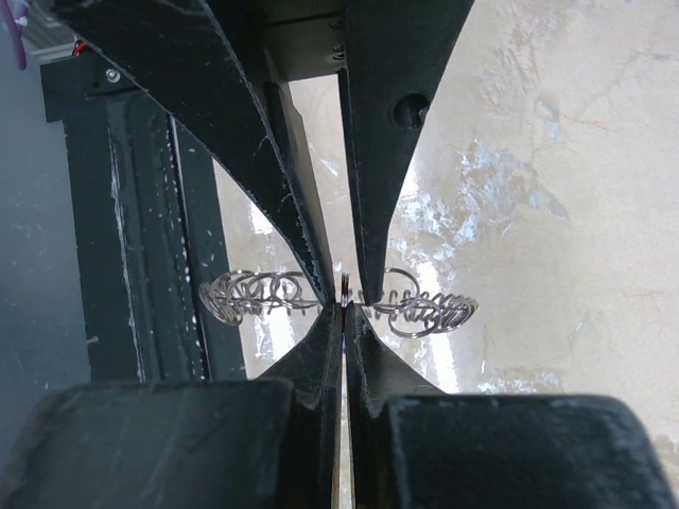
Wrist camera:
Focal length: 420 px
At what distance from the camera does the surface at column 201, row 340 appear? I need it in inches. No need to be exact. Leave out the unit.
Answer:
16
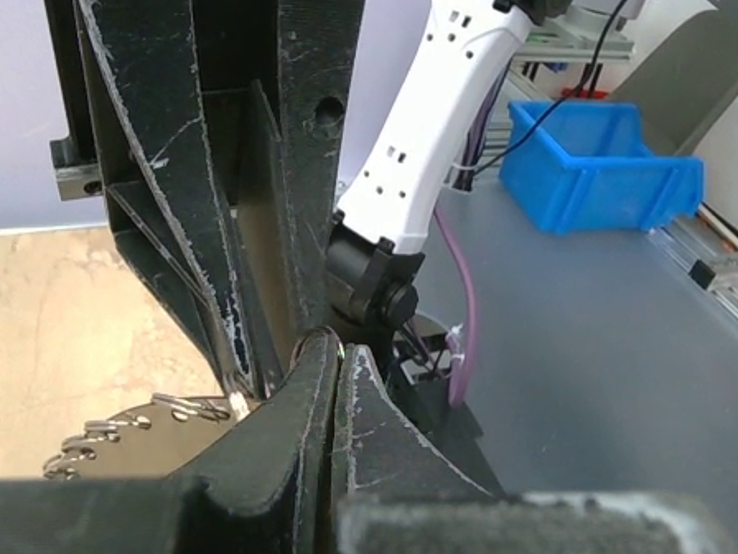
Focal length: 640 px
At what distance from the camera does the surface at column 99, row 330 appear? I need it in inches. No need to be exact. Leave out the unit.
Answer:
23
